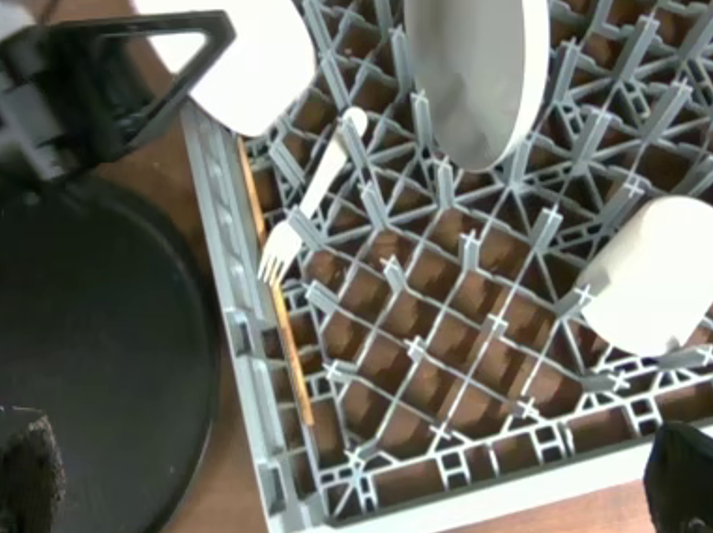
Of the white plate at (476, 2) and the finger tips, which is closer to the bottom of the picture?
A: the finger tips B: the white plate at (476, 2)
A
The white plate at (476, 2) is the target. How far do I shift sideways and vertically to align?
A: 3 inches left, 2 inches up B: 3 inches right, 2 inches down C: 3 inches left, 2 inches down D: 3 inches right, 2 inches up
D
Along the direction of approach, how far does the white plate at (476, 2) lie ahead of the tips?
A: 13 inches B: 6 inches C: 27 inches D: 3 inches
A
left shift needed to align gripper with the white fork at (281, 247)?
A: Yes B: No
A
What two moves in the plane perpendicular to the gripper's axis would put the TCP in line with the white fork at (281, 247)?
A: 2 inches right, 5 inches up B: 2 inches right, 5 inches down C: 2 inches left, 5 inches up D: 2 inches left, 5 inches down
D
